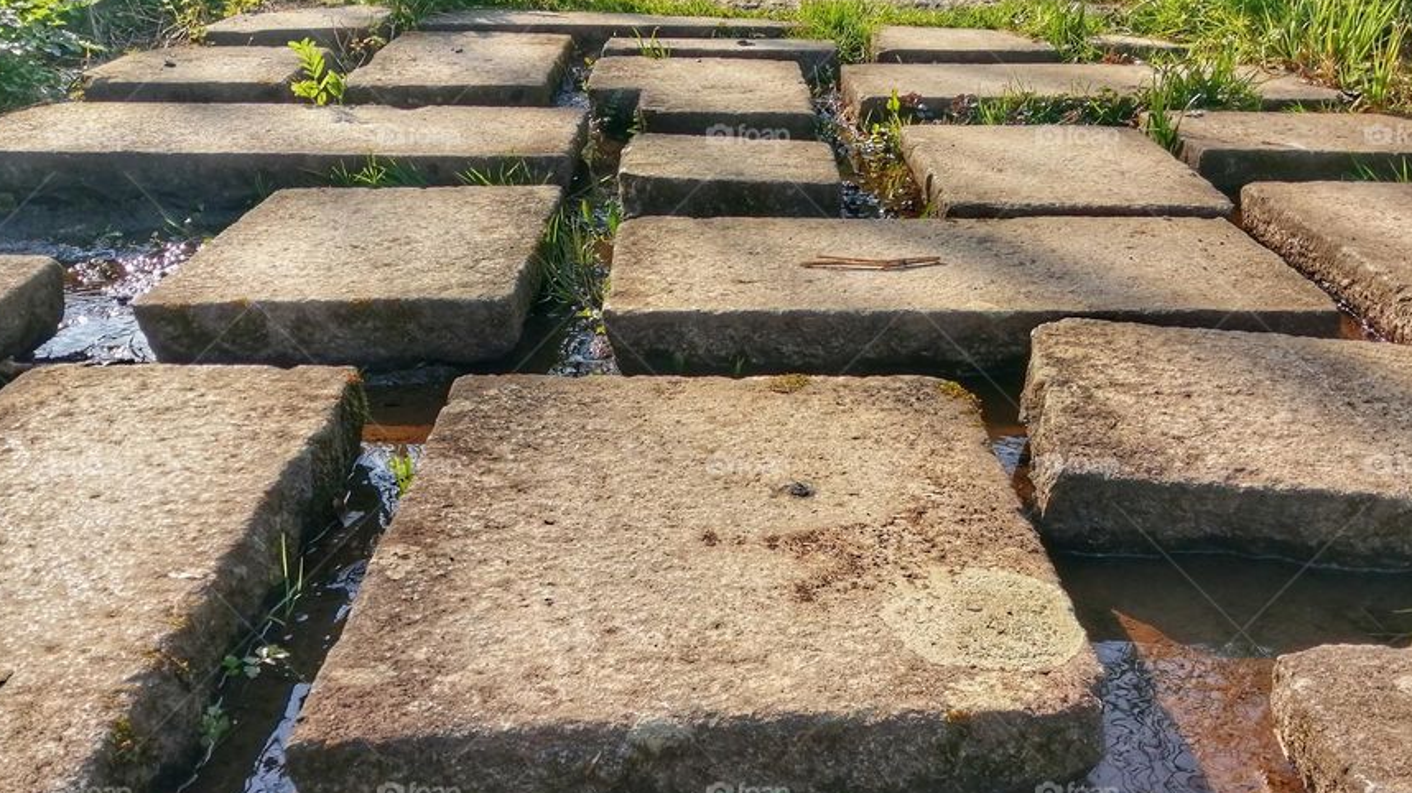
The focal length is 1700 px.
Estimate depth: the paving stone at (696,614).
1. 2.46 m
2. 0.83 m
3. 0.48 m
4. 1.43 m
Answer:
4.
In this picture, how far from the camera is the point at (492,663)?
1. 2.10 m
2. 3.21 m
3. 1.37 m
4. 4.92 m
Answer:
3.
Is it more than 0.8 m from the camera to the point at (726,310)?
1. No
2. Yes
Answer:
2.
